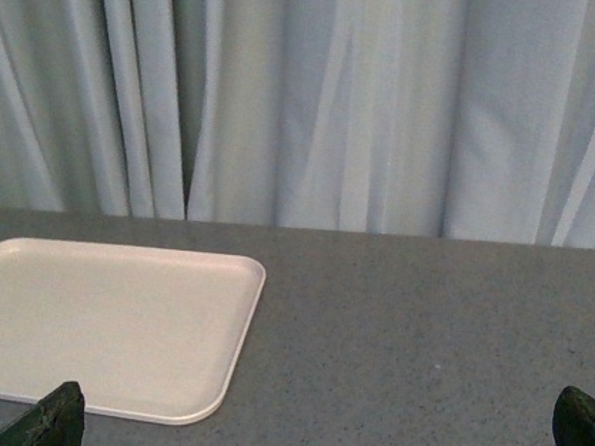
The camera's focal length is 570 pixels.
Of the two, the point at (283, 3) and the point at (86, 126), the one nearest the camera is the point at (283, 3).
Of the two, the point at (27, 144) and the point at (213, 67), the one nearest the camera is the point at (213, 67).
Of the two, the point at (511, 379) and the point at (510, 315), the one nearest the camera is the point at (511, 379).
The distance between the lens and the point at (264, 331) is 50 cm.
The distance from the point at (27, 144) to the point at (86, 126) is 8 cm.
